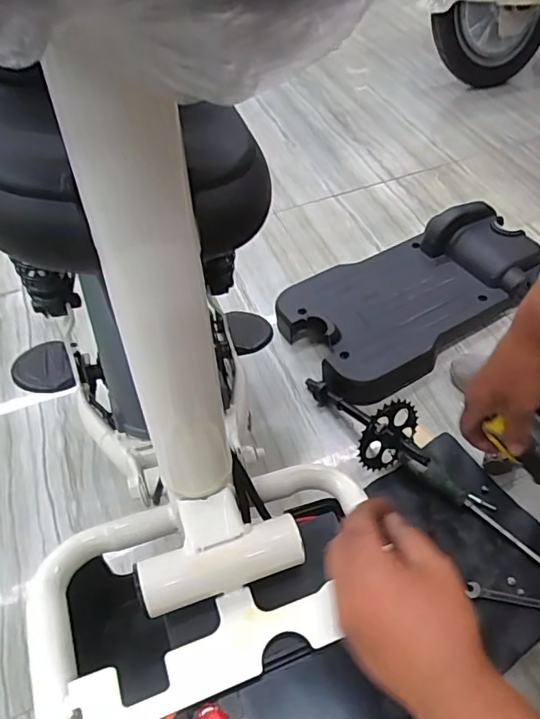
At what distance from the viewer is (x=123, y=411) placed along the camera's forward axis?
1.628 ft

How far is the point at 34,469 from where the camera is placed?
836mm

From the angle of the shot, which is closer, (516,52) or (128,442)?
(128,442)

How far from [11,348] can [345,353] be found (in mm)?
592

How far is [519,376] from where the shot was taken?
41.4cm

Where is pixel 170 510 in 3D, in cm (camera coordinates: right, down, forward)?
(-7.5, 13.0, 43.1)

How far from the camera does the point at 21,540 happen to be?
75.9 centimetres

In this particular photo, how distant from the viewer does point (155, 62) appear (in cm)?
16.3

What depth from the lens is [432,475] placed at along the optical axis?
0.666 m

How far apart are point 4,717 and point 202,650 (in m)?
0.426

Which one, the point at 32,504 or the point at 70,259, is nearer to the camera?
the point at 70,259

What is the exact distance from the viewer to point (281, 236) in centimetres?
112.2

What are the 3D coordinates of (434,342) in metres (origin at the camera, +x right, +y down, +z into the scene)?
(0.284, -0.020, 0.815)

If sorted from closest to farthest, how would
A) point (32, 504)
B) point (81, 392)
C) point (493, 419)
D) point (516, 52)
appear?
point (493, 419)
point (81, 392)
point (32, 504)
point (516, 52)

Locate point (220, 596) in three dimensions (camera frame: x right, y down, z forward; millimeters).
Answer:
(-31, 174, 359)

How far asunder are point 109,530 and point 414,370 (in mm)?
550

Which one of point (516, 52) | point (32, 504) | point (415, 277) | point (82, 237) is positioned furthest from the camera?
point (516, 52)

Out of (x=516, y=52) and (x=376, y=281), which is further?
(x=516, y=52)

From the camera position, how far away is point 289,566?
1.205ft

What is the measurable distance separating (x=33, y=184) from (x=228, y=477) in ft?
0.731

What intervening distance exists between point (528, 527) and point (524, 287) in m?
0.457

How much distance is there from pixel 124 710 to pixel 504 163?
138.4 cm

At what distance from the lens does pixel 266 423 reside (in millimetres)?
821
